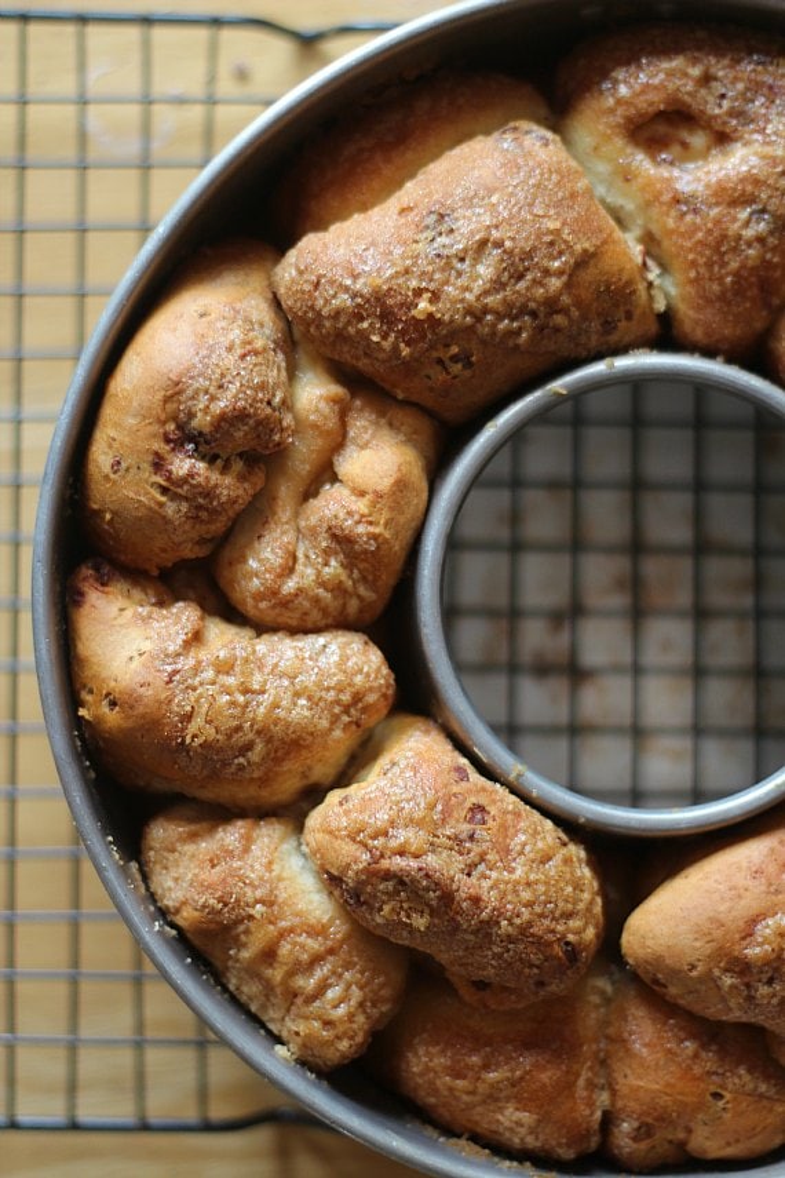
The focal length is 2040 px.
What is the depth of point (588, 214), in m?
0.408
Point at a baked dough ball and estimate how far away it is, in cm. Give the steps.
Pixel: (471, 276)
Edges: (287, 312), (625, 245)
Span in the image = √((625 - 287)² + (312 - 245)²) = 345 px
Actual span ≈ 6.9 cm
Depth = focal length × actual span / span in the image = 2040 × 6.9 / 345 = 40.8 cm
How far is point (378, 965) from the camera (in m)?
0.417
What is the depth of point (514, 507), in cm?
50.6
